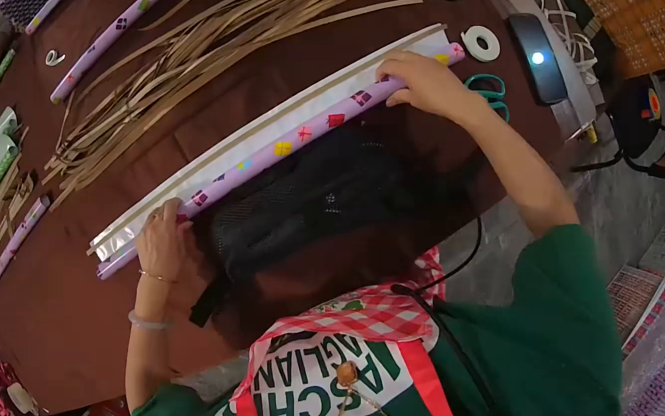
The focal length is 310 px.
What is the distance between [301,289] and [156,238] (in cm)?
21.6

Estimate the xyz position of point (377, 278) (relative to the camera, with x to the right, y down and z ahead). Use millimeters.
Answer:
(68, 106, 446)

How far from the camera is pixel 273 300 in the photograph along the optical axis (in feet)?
1.41

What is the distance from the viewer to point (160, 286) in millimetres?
352

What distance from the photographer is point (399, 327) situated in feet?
0.81

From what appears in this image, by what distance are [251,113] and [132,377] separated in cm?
41.2

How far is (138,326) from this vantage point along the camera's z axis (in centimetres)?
32.2

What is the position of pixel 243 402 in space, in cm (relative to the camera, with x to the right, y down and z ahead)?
(-7.4, 17.1, 21.9)

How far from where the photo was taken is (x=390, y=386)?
0.705 ft

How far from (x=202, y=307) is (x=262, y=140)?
0.27 m

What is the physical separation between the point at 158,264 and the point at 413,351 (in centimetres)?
32.3

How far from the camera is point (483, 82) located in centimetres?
40.6

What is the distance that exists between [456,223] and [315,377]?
307 mm

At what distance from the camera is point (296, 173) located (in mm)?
404

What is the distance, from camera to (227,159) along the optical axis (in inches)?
16.68

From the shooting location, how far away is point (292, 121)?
41.6cm

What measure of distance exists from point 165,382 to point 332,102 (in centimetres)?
45.7

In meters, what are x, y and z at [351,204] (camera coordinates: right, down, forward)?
(0.026, -0.004, 0.411)
